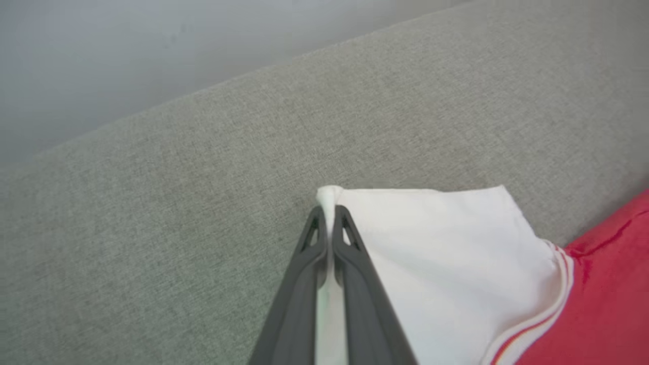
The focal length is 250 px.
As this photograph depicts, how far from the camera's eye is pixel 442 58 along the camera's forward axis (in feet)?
0.653

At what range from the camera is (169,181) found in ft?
0.474

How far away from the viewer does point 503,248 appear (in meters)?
0.132

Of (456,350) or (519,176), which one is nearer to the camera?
(456,350)

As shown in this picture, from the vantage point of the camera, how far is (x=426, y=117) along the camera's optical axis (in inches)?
6.75

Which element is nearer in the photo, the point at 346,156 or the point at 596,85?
the point at 346,156

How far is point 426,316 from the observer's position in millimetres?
122

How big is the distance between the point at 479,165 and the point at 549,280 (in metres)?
0.073

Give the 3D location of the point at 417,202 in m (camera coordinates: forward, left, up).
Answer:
(0.138, -0.052, -0.014)

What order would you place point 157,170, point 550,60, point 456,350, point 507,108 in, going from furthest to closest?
point 550,60, point 507,108, point 157,170, point 456,350

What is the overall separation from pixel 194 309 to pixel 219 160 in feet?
0.265

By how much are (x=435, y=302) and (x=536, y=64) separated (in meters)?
0.219

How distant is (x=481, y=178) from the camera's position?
0.500 feet

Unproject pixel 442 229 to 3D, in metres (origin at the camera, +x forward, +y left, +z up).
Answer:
(0.133, -0.064, -0.028)

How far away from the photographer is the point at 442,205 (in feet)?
0.451

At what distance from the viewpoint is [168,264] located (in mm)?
125

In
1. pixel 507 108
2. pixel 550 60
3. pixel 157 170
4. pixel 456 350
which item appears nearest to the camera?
pixel 456 350

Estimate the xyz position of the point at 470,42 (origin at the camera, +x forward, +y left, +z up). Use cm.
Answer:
(21.1, -12.7, 11.6)

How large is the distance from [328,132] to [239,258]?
3.65 inches

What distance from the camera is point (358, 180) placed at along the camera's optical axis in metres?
0.148

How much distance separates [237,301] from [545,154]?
0.211m

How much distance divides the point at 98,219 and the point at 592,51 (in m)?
0.421
